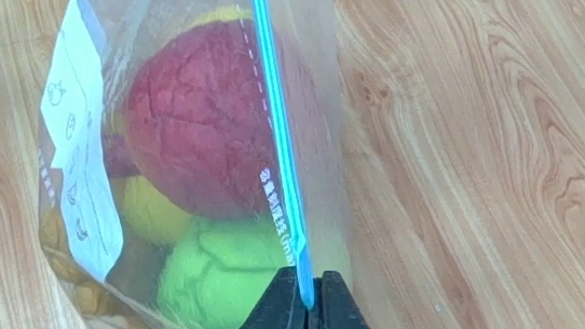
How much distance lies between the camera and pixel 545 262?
40.0cm

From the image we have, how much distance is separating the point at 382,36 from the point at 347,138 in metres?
0.09

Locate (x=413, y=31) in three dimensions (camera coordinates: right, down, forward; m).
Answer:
(0.083, -0.090, 0.482)

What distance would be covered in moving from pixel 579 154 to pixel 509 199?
60 mm

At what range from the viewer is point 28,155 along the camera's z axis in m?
0.42

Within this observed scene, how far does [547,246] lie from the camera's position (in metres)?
0.41

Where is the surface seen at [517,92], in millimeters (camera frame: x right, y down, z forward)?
(149, -47, 461)

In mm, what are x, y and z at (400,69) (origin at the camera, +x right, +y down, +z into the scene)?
(72, -62, 465)

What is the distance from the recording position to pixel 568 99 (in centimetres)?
46.0

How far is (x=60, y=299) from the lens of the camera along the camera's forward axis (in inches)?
14.68

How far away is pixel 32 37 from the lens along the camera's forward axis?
1.510 ft

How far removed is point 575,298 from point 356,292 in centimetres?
12.6

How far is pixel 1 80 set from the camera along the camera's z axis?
44.2cm

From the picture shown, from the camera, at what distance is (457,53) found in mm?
474

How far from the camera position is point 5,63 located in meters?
0.45

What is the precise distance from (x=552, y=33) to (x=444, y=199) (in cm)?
16.0

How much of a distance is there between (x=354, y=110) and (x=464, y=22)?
11.2 cm
